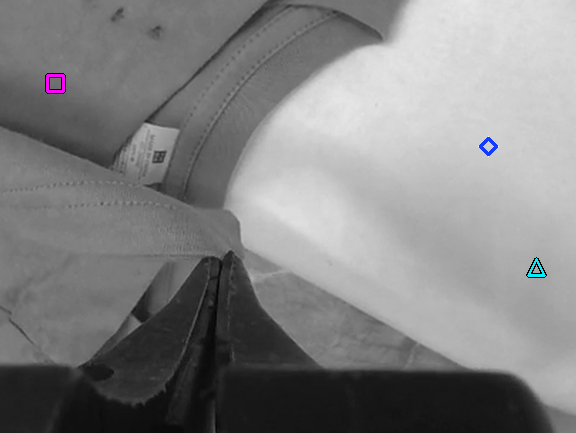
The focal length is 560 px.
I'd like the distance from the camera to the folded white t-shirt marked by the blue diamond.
Roughly 0.240 m.
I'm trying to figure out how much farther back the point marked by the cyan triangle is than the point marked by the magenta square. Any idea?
Looks like 0.048 m.
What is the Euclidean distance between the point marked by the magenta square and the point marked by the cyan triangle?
Best guess: 0.218 m.
